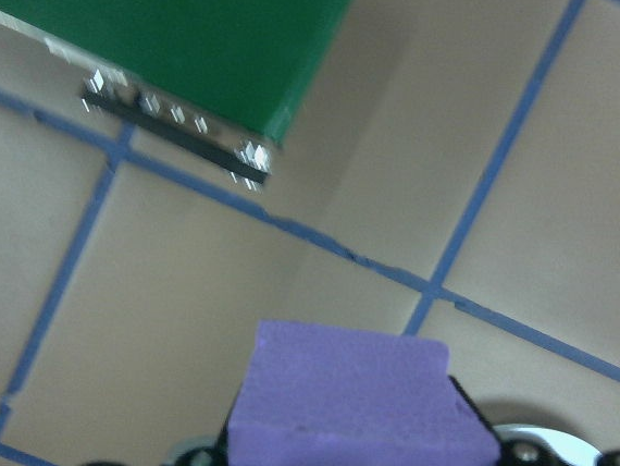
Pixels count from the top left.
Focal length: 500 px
How much is the distance from pixel (374,45) to the purple foam block at (360,405)?
A. 2.2 in B. 4.8 in C. 10.6 in D. 1.0 in
Answer: C
What distance is pixel (459,357) from the camera at?
A. 4.3 in B. 7.9 in C. 14.7 in
Answer: C
Does the purple foam block at (360,405) lie farther from the camera than pixel (606,283)?
A. No B. Yes
Answer: A
Tell me which of pixel (106,376) and pixel (484,432) is more distant from the lens.
A. pixel (484,432) B. pixel (106,376)
Answer: B
